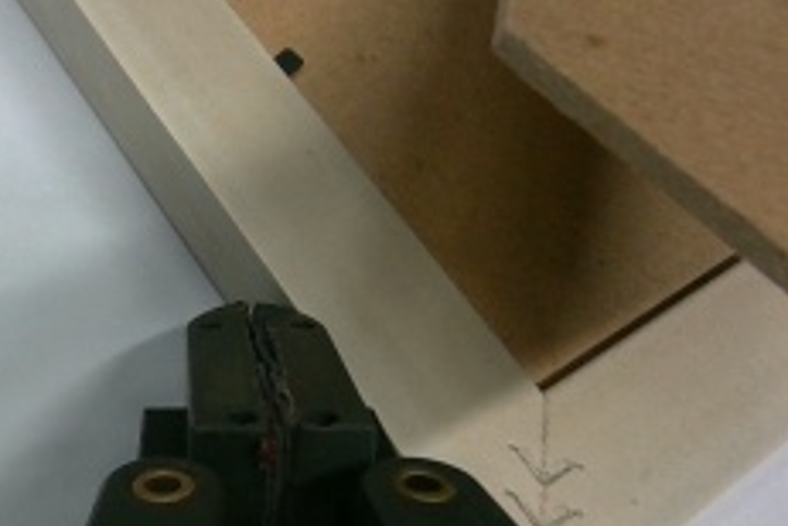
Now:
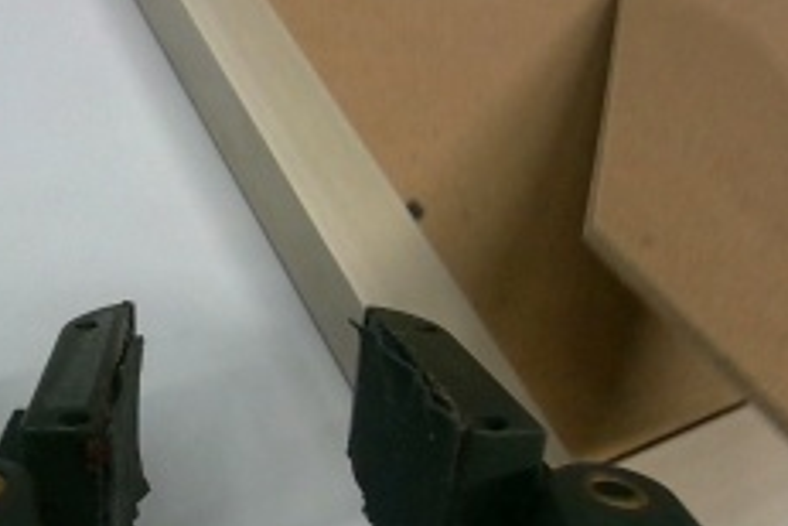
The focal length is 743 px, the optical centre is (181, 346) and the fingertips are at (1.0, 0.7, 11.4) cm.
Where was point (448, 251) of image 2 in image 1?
[337, 112]
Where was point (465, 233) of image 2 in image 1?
[360, 85]
